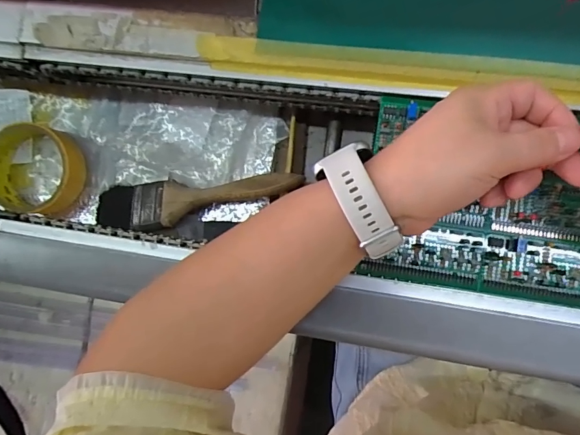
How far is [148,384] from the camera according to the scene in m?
0.230

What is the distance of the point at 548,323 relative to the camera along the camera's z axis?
10.02 inches

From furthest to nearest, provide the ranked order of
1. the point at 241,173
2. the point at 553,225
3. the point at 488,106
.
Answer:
the point at 241,173 > the point at 553,225 > the point at 488,106

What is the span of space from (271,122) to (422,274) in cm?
20.3

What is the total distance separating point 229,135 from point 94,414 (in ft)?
0.824

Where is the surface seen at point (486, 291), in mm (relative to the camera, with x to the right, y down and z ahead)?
(134, 50, 273)

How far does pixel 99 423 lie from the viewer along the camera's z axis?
215 mm

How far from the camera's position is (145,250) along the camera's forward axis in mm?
306

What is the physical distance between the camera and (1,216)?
1.113ft

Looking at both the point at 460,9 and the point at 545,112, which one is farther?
the point at 460,9

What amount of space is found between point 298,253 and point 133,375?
0.115 meters

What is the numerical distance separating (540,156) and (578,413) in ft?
0.995

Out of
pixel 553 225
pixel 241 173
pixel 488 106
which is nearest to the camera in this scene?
pixel 488 106

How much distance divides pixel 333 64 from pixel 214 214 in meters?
0.184

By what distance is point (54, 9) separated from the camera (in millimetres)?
325

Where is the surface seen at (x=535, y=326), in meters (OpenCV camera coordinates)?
(0.158, 0.070, 0.256)

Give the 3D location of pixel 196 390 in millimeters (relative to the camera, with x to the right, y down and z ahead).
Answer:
(-56, 103, 244)

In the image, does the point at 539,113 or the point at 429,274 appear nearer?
the point at 539,113

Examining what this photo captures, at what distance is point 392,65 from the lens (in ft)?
0.912

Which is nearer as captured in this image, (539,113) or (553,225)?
(539,113)

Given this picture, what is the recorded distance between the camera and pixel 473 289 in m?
0.273

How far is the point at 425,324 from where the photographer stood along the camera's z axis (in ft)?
0.885

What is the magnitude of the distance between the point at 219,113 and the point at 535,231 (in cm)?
28.3
